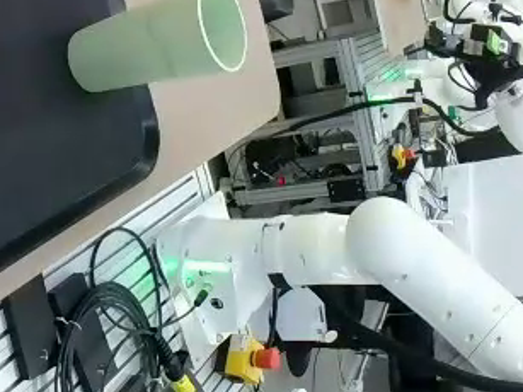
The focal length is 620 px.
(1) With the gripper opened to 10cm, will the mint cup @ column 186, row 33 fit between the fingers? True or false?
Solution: true
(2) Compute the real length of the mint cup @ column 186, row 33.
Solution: 17.4cm.
